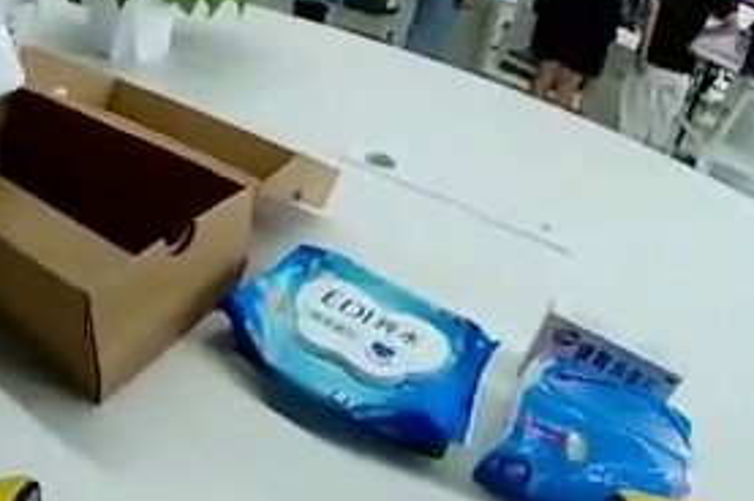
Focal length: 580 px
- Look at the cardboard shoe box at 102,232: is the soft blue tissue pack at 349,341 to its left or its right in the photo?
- Right
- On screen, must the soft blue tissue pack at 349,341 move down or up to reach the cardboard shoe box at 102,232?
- Up
